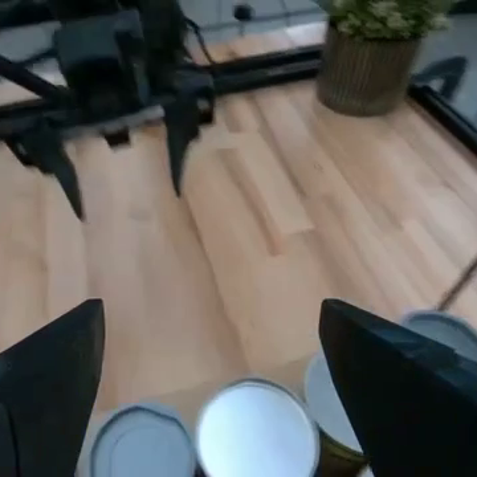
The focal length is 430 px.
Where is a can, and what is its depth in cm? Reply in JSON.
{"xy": [256, 439], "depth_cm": 23.4}
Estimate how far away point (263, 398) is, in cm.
24.9
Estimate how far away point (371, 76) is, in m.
0.589
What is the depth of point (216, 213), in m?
0.540
